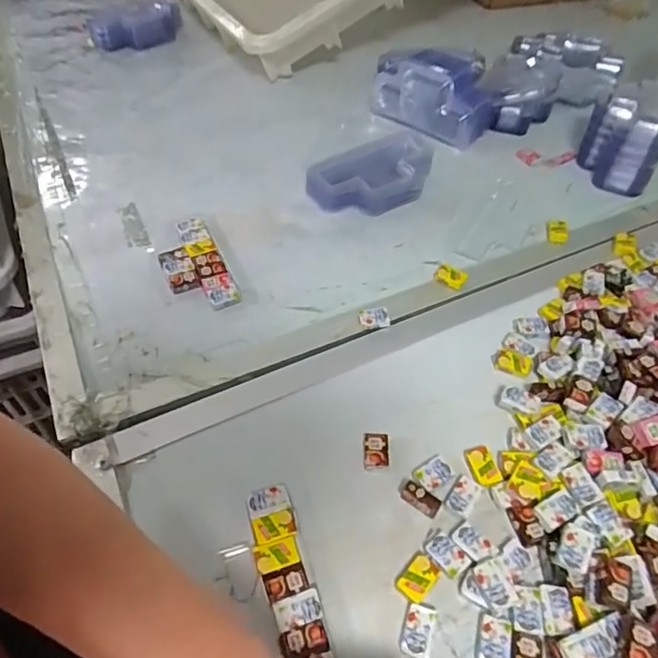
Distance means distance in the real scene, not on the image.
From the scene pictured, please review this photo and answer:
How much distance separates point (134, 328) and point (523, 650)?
0.361 meters

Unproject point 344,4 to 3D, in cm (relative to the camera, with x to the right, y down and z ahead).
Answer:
(2.0, -41.4, 69.0)

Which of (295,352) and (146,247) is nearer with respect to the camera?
(295,352)

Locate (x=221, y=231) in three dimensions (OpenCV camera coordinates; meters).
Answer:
(-0.105, -0.096, 0.532)

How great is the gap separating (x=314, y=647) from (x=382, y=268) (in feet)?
1.036

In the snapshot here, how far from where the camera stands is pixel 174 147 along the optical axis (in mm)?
646

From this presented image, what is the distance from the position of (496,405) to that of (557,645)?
0.158m

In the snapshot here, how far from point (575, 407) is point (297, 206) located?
332 mm

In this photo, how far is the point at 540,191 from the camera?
1.957ft

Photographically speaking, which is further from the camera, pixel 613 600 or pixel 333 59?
pixel 333 59

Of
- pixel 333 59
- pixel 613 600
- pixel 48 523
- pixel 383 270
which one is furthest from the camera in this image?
pixel 333 59

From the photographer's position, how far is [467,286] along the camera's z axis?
49.1 centimetres

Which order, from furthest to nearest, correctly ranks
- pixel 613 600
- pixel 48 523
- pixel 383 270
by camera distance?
pixel 383 270 → pixel 613 600 → pixel 48 523

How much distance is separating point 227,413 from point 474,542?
192mm

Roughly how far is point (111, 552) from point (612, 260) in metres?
0.476

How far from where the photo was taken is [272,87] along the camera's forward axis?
73.8 centimetres

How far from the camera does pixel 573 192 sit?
23.83 inches

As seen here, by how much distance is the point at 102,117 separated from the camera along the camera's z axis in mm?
684

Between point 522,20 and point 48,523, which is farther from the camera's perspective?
point 522,20

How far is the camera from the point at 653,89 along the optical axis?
2.074 feet

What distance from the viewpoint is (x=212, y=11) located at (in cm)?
74.9

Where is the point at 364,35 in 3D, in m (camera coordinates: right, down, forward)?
(0.054, -0.455, 0.838)

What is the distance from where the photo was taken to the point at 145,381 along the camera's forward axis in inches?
16.57
